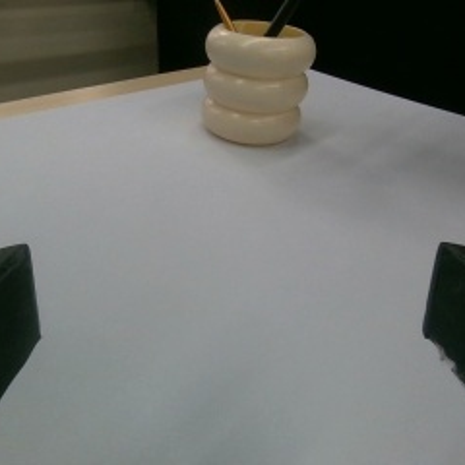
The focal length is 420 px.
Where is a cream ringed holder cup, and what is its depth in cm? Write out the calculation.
Position in the image: (254, 72)
Opposite edges: (204, 80), (306, 85)
Size in the image = sqrt((306 - 204)**2 + (85 - 80)**2) = 102 px
Actual size ~ 9.7 cm
Distance = focal length * actual size / size in the image = 420 * 9.7 / 102 = 39.9 cm
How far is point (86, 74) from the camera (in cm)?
169.7
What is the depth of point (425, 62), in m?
0.82
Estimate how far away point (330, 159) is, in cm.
40.1
